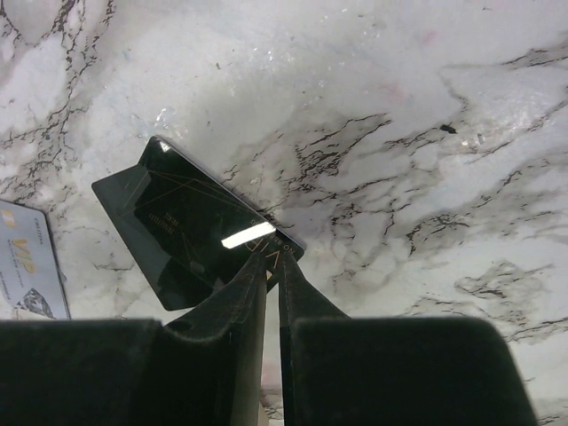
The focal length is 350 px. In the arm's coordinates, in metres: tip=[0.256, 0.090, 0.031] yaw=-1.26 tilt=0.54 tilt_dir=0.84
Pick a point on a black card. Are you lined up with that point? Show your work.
Black card: at (190, 234)
Spot straight below the gripper: (284, 241)
Gap right in the image: about -0.049 m
Gap up in the image: about -0.002 m
Image right, in the arm's axes = (cos(yaw), sin(yaw)) = (cos(-1.26), sin(-1.26)) = (0.306, -0.952)
Image up, in the arm's axes = (-sin(yaw), cos(yaw)) = (0.952, 0.306)
Move = gap right * image right + gap up * image up = -0.049 * (0.306, -0.952) + (-0.002) * (0.952, 0.306) = (-0.017, 0.046) m
Goal = tip + move = (0.256, 0.090) + (-0.017, 0.046) = (0.239, 0.136) m
Distance to move = sqrt((-0.017)^2 + 0.046^2) = 0.049 m
Lined up (within 0.02 m)? 0.049 >= 0.02, so no
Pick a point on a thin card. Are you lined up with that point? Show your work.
Thin card: at (32, 288)
Spot straight below the gripper: (284, 241)
Gap right in the image: about -0.178 m
Gap up in the image: about -0.061 m
Image right, in the arm's axes = (cos(yaw), sin(yaw)) = (cos(-1.26), sin(-1.26)) = (0.306, -0.952)
Image up, in the arm's axes = (-sin(yaw), cos(yaw)) = (0.952, 0.306)
Move = gap right * image right + gap up * image up = -0.178 * (0.306, -0.952) + (-0.061) * (0.952, 0.306) = (-0.113, 0.151) m
Goal = tip + move = (0.256, 0.090) + (-0.113, 0.151) = (0.143, 0.241) m
Distance to move = sqrt((-0.113)^2 + 0.151^2) = 0.189 m
Lined up (within 0.02 m)? 0.189 >= 0.02, so no
